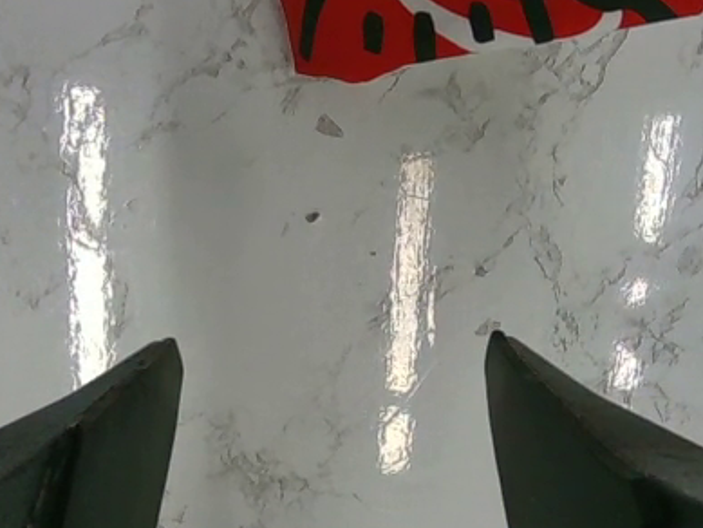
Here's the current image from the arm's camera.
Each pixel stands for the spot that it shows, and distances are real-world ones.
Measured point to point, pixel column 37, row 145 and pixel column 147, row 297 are 65 millimetres apart.
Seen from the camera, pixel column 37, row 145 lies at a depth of 239 millimetres.
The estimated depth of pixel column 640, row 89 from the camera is 279 millimetres.
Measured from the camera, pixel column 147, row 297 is 259 millimetres away.
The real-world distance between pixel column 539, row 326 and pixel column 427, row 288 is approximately 53 millimetres.
